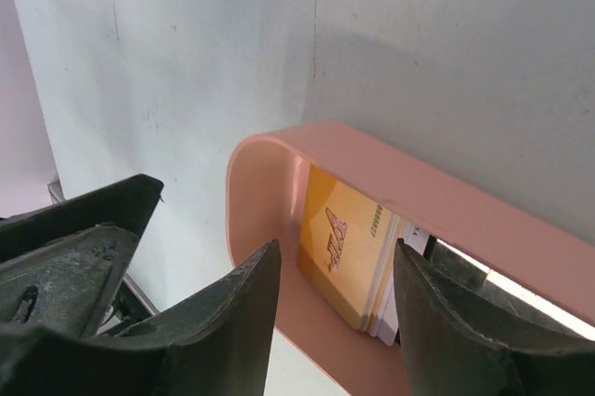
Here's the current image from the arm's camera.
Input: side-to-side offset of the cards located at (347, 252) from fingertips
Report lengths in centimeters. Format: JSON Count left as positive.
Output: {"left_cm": -0.5}
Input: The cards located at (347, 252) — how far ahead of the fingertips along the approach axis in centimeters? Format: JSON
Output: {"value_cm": 1.9}
